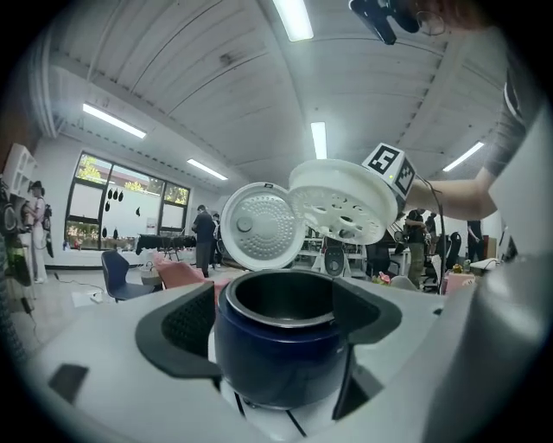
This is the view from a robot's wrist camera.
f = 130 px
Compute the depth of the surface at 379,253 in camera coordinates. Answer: 2.07 meters
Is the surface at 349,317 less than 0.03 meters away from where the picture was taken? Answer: No
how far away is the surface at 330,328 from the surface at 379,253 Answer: 2.80 meters
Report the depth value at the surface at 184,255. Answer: 3.08 meters
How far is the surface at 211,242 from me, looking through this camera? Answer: 2.81 meters
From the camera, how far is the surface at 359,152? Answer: 2.40 meters
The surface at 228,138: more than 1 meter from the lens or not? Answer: Yes
